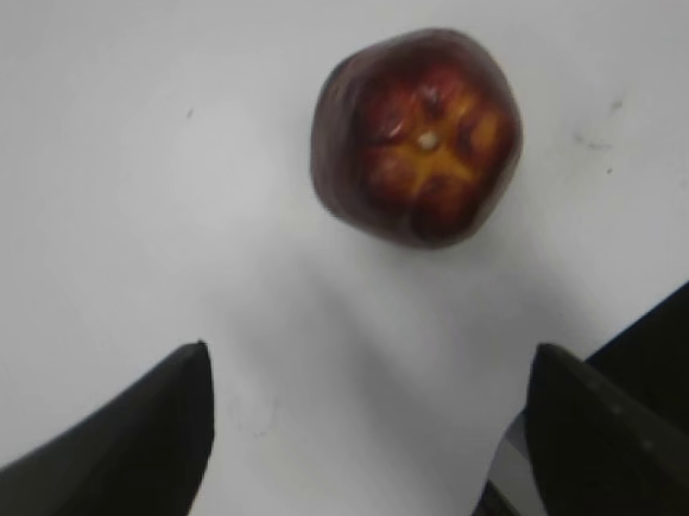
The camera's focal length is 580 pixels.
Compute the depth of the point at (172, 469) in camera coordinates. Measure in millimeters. About 100 mm
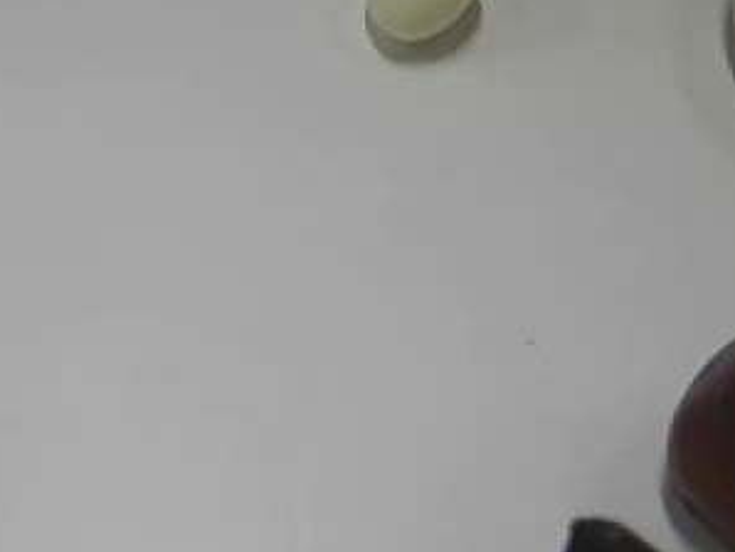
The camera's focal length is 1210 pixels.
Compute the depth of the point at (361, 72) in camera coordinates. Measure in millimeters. About 499 mm
